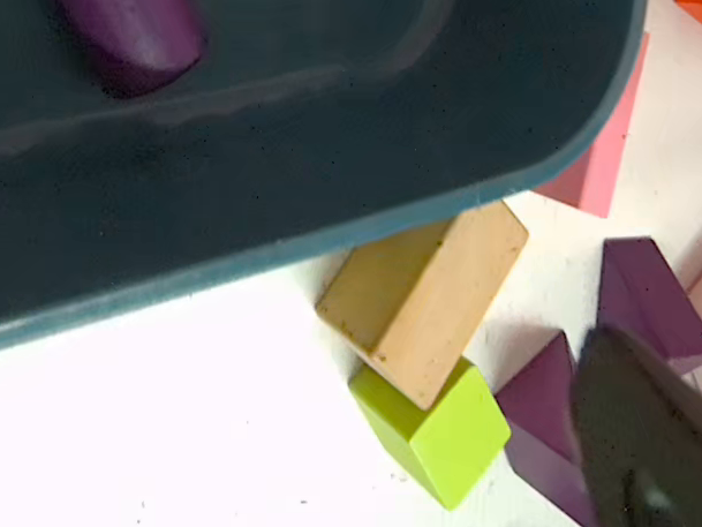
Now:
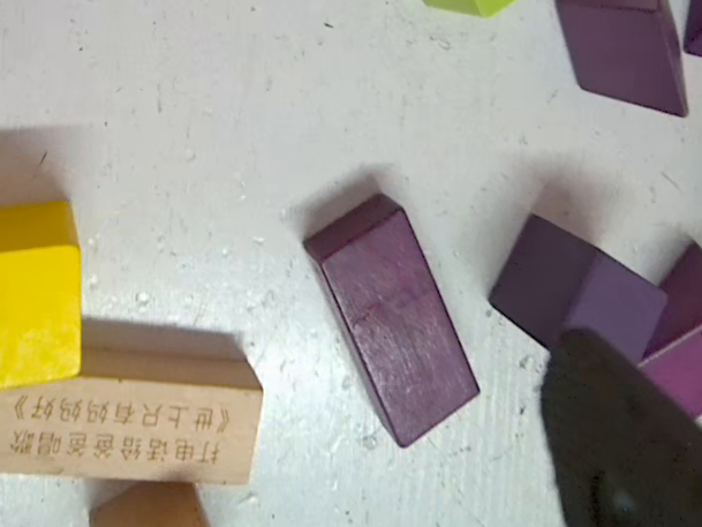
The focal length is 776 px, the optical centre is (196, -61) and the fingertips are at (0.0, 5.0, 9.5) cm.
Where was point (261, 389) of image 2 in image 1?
out of view
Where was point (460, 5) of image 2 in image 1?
[426, 490]
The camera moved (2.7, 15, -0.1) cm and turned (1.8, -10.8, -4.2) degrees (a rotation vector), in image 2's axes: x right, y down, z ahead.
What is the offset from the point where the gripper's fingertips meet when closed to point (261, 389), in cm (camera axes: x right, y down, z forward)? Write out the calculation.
In image 1: out of view, so can't triangulate
Depth by eye ~ 20.7 cm
Right of the camera ~ 1.7 cm
Down from the camera ~ 11.3 cm
Offset = (right, down, depth) - fingertips = (1.7, 11.3, 20.7) - (0.0, 5.0, 9.5) = (1.7, 6.3, 11.2) cm
Between the fingers? no
